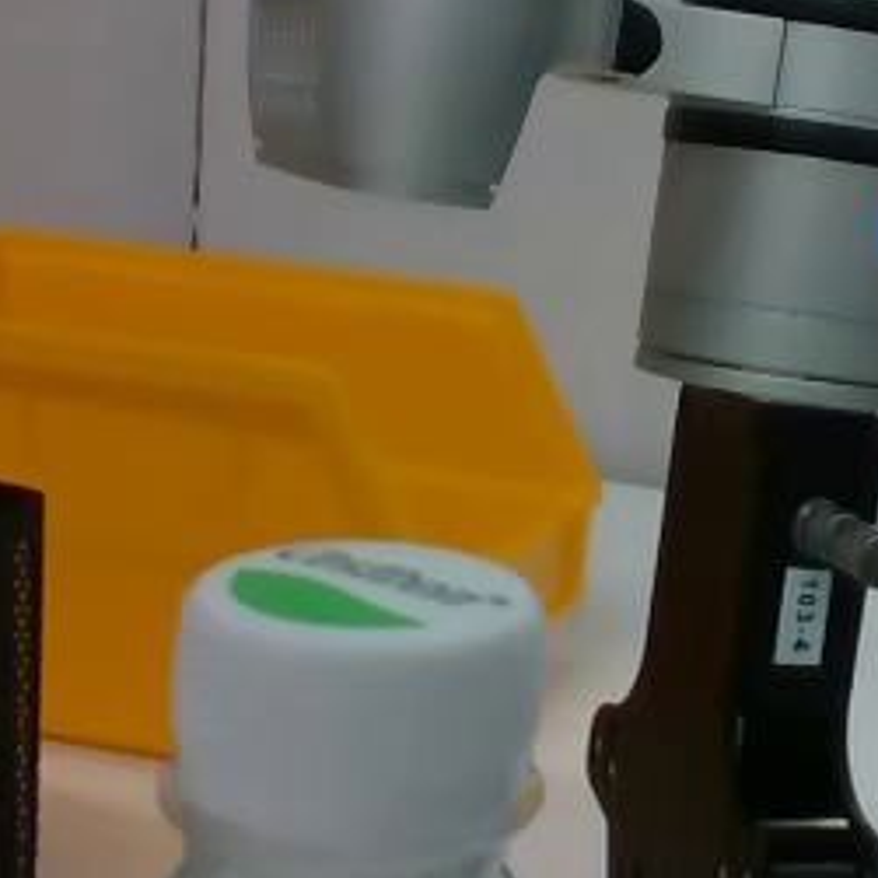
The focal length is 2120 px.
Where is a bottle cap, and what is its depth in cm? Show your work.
Pixel: (358, 683)
Edges: (177, 672), (537, 723)
Apparent span = √((537 - 177)² + (723 - 672)²) = 364 px
Physical span ≈ 3.2 cm
Depth = focal length × physical span / apparent span = 2120 × 3.2 / 364 = 18.6 cm
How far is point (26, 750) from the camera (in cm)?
45.3
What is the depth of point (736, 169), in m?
0.352
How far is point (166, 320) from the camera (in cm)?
68.7
